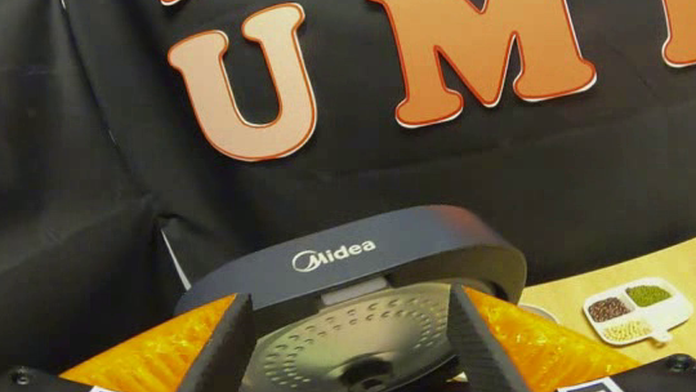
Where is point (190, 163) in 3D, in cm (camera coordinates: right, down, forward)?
(-38.1, -8.0, 94.4)

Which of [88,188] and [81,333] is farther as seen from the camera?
[88,188]

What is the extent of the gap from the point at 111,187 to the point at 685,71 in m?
1.255

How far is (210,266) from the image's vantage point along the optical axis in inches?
41.28

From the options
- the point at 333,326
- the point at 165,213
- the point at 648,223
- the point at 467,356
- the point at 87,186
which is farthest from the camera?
the point at 165,213

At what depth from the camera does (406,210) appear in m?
0.216

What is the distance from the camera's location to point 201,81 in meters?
0.815

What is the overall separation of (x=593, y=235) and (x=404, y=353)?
1.941ft

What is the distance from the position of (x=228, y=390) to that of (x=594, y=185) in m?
0.754

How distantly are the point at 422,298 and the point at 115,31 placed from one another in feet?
3.203

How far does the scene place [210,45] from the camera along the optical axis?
0.774 metres

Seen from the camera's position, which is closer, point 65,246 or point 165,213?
point 65,246

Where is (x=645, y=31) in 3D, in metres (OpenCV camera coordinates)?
(0.541, -0.298, 0.542)

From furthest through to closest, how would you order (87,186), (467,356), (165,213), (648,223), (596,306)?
(165,213) → (87,186) → (648,223) → (596,306) → (467,356)

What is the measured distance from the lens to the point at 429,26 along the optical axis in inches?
24.82

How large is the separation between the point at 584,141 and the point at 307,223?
582 mm

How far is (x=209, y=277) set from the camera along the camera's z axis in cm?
20.2

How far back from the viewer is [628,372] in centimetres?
7.8

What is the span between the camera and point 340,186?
0.813 meters

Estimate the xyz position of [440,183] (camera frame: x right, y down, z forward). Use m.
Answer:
(0.170, -0.022, 0.750)

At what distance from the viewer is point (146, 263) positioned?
2.969ft

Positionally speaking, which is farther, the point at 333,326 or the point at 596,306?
the point at 596,306

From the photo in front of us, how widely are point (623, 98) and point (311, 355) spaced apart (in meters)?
0.686
